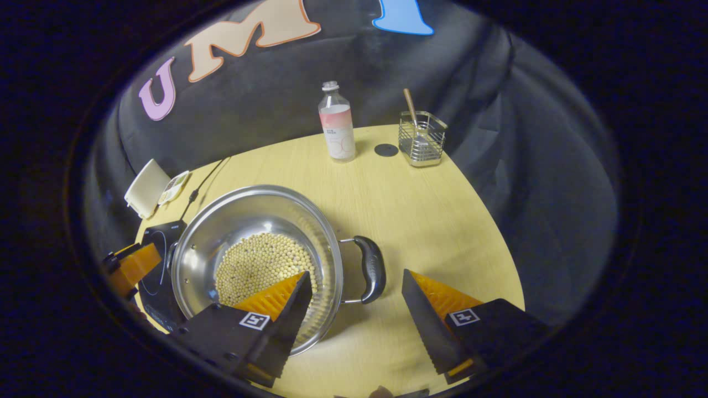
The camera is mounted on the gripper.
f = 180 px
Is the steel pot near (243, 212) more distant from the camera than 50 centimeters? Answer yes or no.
no
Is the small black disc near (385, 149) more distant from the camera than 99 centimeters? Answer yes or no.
no
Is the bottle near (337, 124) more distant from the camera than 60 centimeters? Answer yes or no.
no
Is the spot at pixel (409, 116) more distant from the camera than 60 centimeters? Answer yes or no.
no
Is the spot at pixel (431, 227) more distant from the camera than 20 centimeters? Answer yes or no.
yes
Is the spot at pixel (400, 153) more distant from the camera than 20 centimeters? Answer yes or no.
yes
